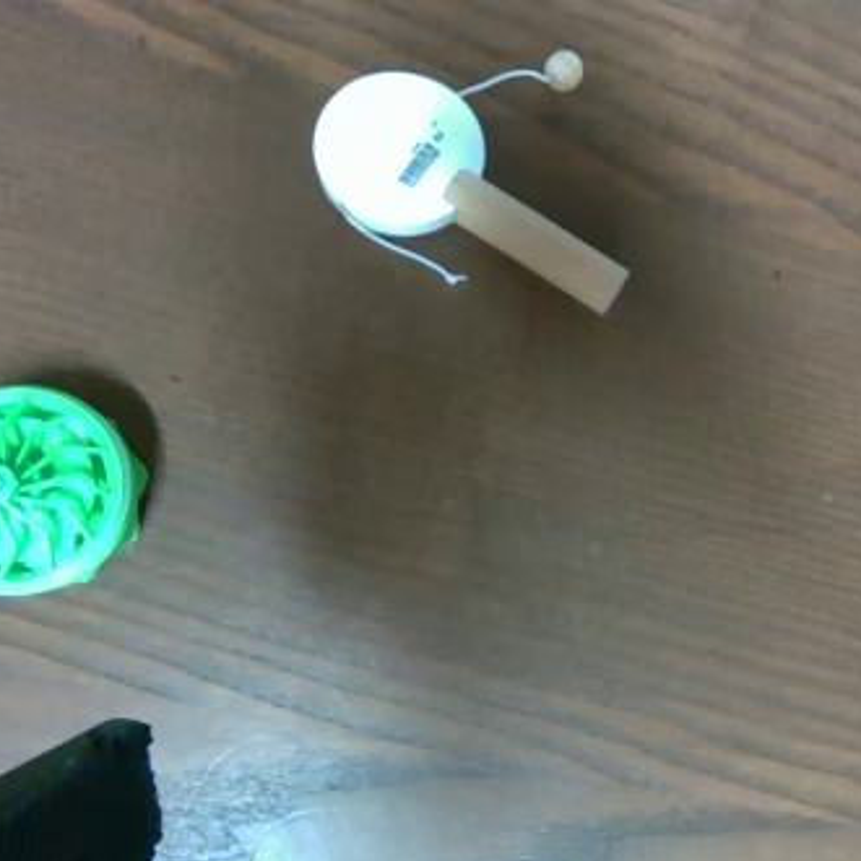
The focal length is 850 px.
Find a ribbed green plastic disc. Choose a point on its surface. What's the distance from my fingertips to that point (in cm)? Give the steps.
Where the fingertips would meet: pixel (538, 770), depth ≈ 9.5 cm
Ribbed green plastic disc: pixel (24, 472), depth ≈ 20.7 cm
Forward = object depth - fingertip depth = 20.7 - 9.5 = 11.2 cm
Right of the fingertips ≈ -12.8 cm
Down from the fingertips ≈ -3.3 cm
Straight-line distance = √(forward² + right² + down²) = √(11.2² + (-12.8)² + (-3.3)²) = 17.3 cm
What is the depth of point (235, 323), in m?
0.242
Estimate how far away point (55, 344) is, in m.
0.232
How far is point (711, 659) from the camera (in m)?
0.257
